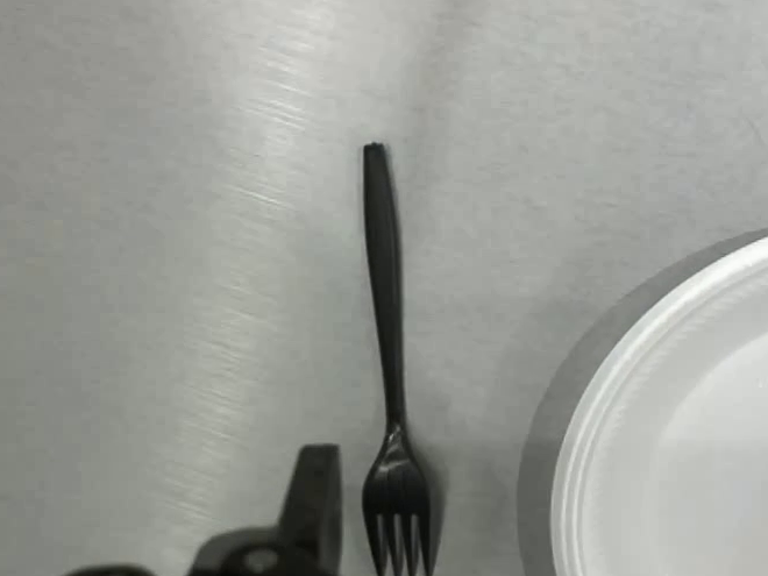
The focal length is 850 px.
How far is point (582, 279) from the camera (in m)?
0.316
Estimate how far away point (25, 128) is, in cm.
32.9
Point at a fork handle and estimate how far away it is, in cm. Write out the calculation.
Position in the image: (379, 212)
Opposite edges: (373, 143), (398, 424)
Size in the image = sqrt((398 - 373)^2 + (424 - 143)^2) = 282 px
Real size: about 10.7 cm
Distance from the camera = focal length * real size / size in the image = 850 * 10.7 / 282 = 32.3 cm
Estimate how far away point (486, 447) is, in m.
0.339
